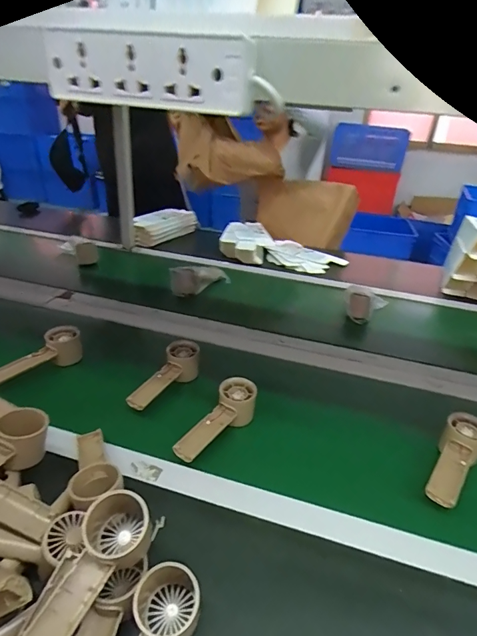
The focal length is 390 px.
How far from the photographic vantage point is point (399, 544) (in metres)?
0.463

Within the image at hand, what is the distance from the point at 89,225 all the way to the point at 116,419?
4.976ft

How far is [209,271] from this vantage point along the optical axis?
106.7cm

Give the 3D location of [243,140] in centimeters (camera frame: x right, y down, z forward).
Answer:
(1.9, -67.4, 147.0)

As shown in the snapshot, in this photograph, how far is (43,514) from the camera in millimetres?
405

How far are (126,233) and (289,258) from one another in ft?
1.729

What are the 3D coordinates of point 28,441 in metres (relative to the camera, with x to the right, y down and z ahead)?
(-0.246, 0.145, 0.455)

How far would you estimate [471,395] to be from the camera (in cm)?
68.8

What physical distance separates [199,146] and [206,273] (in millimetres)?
601

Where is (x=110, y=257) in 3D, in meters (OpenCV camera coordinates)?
(-0.396, -0.189, 1.204)

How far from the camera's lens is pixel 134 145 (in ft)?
3.849

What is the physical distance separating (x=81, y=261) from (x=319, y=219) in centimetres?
94.4

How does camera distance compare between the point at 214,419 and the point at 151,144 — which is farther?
the point at 151,144

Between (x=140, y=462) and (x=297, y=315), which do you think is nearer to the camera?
(x=140, y=462)

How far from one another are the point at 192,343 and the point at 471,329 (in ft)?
2.757

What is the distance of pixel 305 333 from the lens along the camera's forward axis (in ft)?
3.338

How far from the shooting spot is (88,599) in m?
0.336

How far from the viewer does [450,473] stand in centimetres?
51.7

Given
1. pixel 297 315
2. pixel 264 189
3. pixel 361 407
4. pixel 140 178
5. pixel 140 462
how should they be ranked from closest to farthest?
pixel 140 462 → pixel 361 407 → pixel 297 315 → pixel 140 178 → pixel 264 189

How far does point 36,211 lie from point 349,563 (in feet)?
5.169

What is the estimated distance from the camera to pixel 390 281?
64.34 inches

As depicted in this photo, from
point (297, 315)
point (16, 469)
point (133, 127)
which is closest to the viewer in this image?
point (16, 469)

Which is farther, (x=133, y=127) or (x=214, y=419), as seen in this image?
(x=133, y=127)
